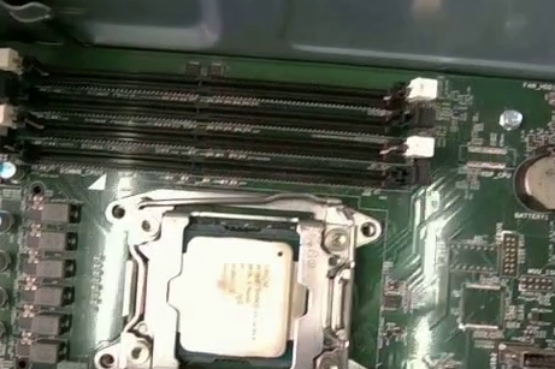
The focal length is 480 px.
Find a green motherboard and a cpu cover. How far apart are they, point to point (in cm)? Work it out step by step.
Green motherboard: at (468, 296), depth ≈ 17.9 cm
Cpu cover: at (330, 286), depth ≈ 17.3 cm
Gap across the image ≈ 5.4 cm
Depth gap = 17.9 - 17.3 = 0.6 cm
Total distance = √(gap across the image² + depth gap²) = √(5.4² + 0.6²) = 5.4 cm
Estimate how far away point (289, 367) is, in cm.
17.3
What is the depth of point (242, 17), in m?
0.16
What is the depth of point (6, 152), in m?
0.17
